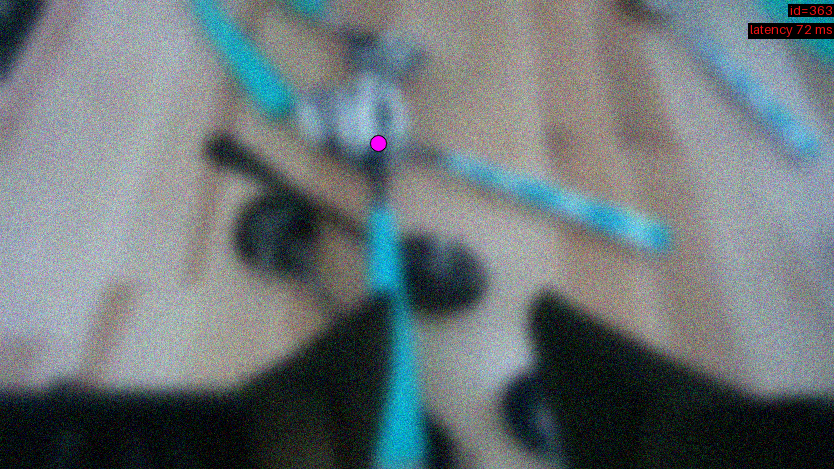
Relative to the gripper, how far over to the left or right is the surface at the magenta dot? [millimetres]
left 33
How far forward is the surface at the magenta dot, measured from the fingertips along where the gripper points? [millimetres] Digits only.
124
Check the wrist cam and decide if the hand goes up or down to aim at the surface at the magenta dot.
up
